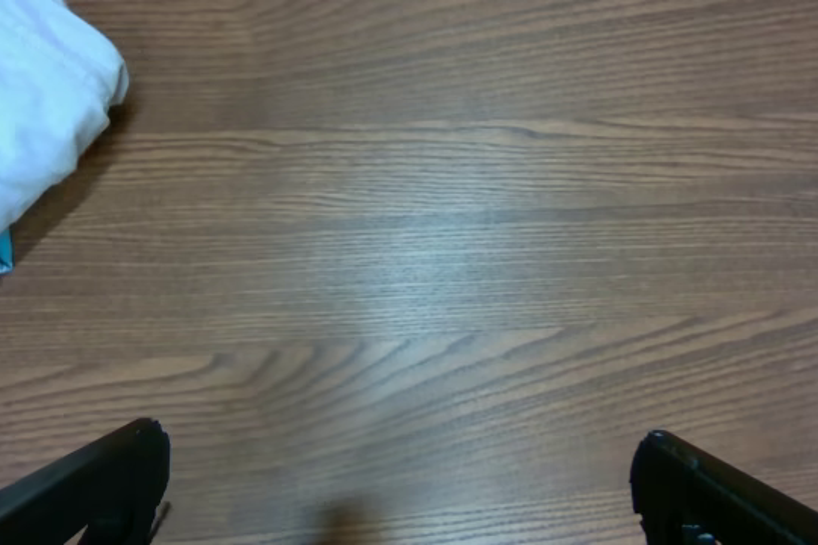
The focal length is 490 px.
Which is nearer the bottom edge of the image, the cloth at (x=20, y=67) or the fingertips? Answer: the fingertips
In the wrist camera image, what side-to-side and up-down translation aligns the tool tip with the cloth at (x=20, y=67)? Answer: left 21.2 cm / up 5.6 cm
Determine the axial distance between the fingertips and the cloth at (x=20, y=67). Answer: 22.0 cm
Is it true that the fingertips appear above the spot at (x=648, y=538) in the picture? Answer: yes
